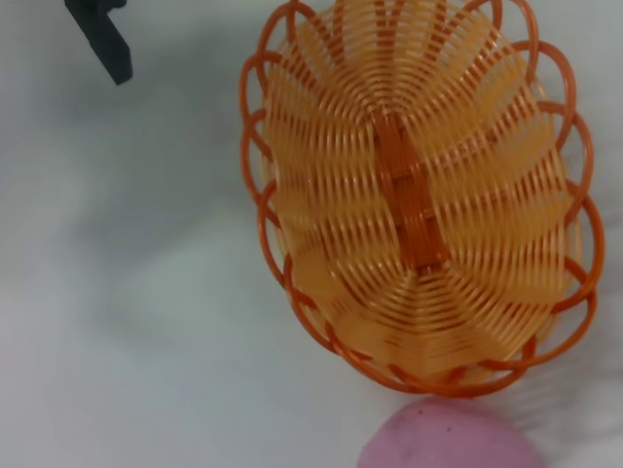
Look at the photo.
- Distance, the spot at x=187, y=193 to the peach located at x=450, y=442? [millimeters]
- 155 mm
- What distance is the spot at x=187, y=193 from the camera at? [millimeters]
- 278 mm
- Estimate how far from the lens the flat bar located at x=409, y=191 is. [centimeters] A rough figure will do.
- 26 cm
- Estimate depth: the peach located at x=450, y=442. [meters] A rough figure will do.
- 0.19 m
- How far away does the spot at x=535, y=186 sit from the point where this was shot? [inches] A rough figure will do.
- 9 in
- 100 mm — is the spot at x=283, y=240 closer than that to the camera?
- No
